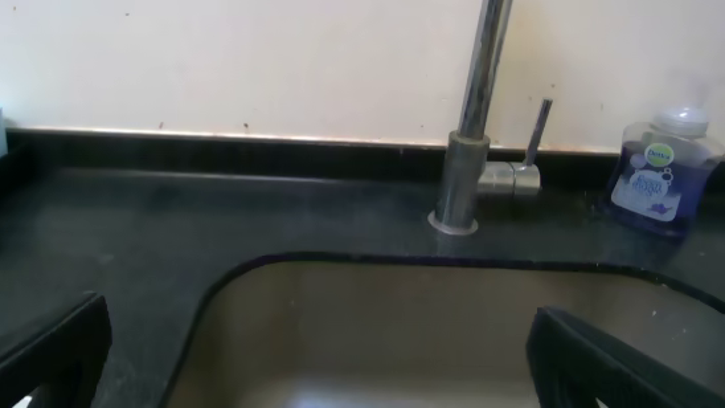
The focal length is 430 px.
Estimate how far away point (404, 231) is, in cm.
42.3
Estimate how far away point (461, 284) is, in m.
0.382
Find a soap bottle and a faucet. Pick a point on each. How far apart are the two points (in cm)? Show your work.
Soap bottle: at (671, 156), depth ~ 42.5 cm
Faucet: at (474, 176), depth ~ 39.4 cm
Gap across the image ~ 20.8 cm
Depth gap = 42.5 - 39.4 = 3.1 cm
Total distance = sqrt(gap across the image**2 + depth gap**2) = sqrt(20.8**2 + 3.1**2) = 21.0 cm
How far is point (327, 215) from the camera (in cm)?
44.4
